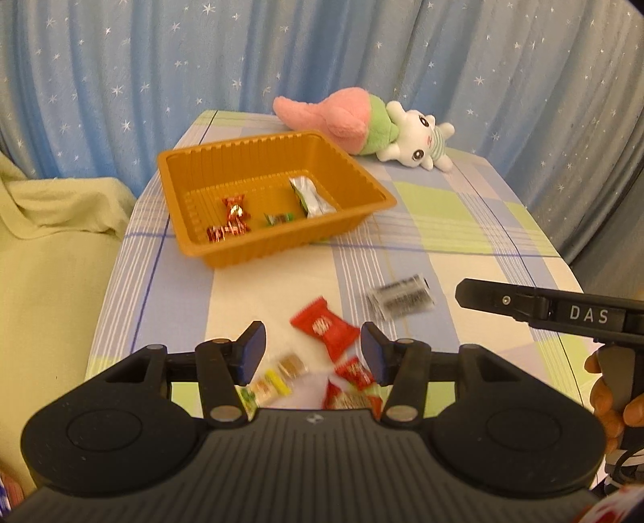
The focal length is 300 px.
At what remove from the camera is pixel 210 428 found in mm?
55

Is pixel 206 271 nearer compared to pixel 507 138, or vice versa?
pixel 206 271

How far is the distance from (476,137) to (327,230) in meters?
0.694

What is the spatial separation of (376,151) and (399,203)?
13.3 cm

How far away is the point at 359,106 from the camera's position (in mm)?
502

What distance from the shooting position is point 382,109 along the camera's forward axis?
0.523 meters

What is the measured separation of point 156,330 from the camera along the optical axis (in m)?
0.277

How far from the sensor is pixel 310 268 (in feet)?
1.219

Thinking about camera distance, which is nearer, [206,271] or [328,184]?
[206,271]

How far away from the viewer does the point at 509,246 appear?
1.587ft

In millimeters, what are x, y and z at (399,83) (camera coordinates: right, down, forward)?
(215, -443, 661)

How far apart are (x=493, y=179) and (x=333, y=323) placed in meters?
0.643

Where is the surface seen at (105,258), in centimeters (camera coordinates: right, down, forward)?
(-60.1, 0.8, 71.1)

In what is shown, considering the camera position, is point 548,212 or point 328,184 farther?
point 548,212

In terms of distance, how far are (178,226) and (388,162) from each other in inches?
18.22

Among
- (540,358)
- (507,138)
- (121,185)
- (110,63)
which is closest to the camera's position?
(540,358)

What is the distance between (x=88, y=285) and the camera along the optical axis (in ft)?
2.102

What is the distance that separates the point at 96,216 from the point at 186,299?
2.219 ft

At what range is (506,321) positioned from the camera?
365 millimetres

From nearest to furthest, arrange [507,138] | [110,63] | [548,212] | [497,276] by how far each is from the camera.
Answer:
[497,276]
[110,63]
[507,138]
[548,212]

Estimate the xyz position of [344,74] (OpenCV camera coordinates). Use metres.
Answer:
(0.079, -0.492, 0.711)

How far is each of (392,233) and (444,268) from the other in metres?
0.096

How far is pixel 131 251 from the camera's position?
1.100 ft
